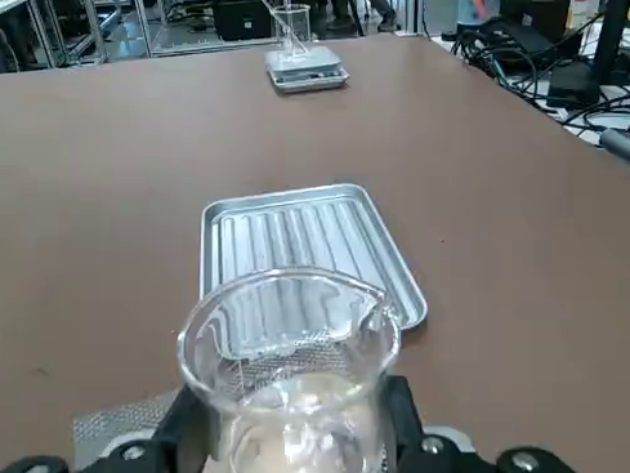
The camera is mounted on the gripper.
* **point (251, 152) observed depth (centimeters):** 75
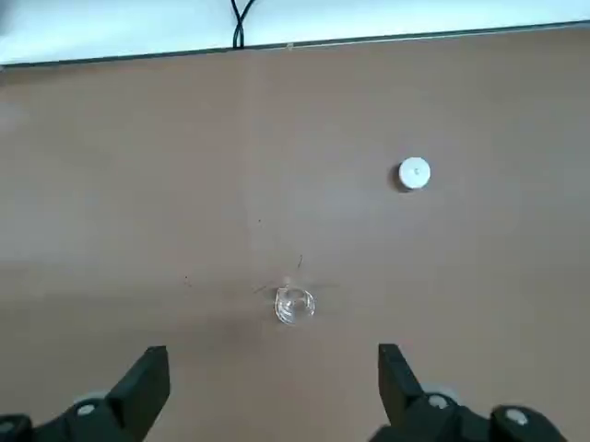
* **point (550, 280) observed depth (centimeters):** 61
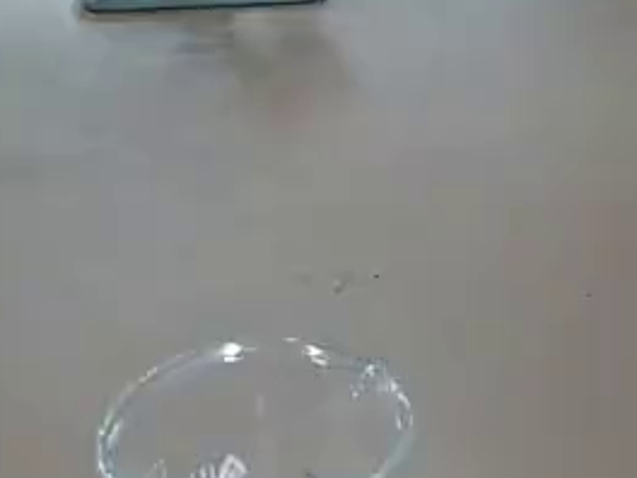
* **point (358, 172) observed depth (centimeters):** 46
